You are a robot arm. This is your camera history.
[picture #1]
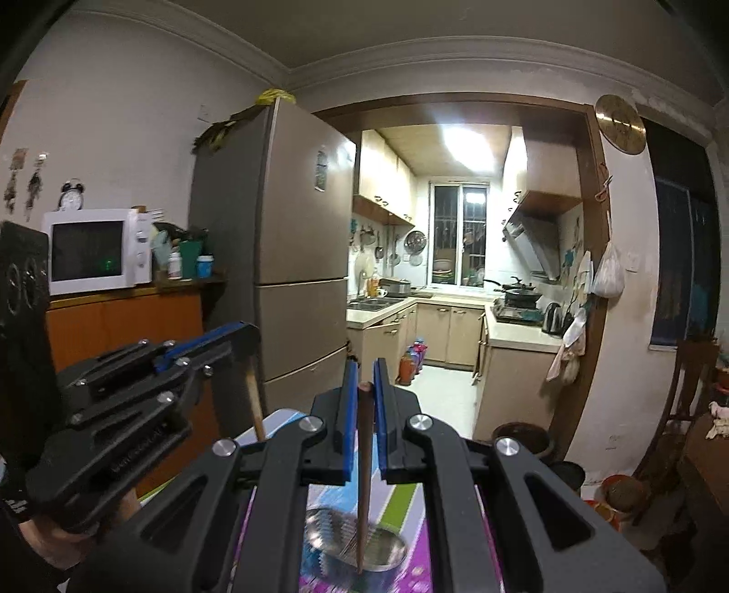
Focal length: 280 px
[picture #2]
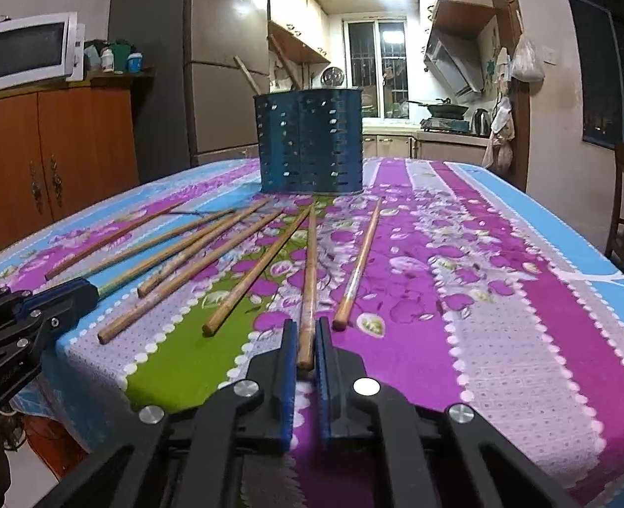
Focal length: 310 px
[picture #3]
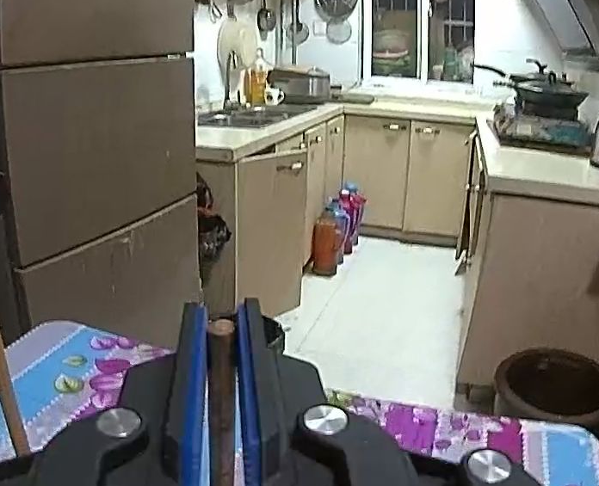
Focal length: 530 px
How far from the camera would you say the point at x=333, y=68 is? 3.328 meters
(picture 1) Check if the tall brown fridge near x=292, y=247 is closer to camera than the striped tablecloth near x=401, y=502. No
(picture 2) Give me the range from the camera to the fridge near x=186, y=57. 0.861 meters
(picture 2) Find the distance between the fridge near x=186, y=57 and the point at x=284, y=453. 1.185 meters
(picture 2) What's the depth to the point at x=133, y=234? 0.295 meters
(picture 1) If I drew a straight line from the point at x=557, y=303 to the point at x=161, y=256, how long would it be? 2.193 meters
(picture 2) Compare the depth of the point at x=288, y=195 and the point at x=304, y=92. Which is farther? The point at x=288, y=195
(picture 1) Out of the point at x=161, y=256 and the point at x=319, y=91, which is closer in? The point at x=161, y=256
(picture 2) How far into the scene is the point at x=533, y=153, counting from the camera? 1.168 meters
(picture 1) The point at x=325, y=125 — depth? 1.033 meters
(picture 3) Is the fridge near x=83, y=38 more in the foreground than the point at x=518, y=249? Yes
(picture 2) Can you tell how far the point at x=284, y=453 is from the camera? 0.066 meters
